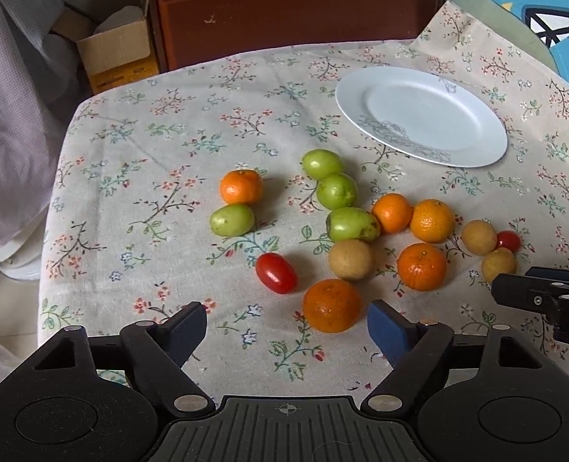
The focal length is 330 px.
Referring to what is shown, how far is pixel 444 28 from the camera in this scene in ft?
1.336

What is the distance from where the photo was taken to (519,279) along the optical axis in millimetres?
154

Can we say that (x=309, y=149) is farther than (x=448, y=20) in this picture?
No

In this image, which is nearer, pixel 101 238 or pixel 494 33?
pixel 101 238

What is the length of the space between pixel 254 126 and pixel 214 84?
11.4 centimetres

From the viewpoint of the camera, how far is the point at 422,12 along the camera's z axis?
0.424 meters

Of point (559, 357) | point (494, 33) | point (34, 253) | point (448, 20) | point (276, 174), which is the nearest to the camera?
point (559, 357)

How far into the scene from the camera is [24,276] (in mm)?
558

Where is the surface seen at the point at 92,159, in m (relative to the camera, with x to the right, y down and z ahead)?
(-0.196, -0.072, 0.292)

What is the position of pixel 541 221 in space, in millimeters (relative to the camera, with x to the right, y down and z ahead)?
(245, -8, 246)

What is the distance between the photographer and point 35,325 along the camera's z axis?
1.677ft

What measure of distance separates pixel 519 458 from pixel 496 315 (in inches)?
7.48

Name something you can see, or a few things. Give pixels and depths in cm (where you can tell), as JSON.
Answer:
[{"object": "blue cushion", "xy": [555, 18]}, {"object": "cardboard box", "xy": [120, 54], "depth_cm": 44.8}, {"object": "wooden cabinet", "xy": [293, 5], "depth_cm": 37.7}, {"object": "empty white plate", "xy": [421, 116], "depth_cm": 33.8}]

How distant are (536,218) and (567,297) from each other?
0.179m

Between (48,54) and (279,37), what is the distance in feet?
1.198

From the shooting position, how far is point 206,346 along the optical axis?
0.186 metres

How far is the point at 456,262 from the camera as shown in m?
0.223

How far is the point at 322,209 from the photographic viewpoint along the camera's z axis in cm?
25.6
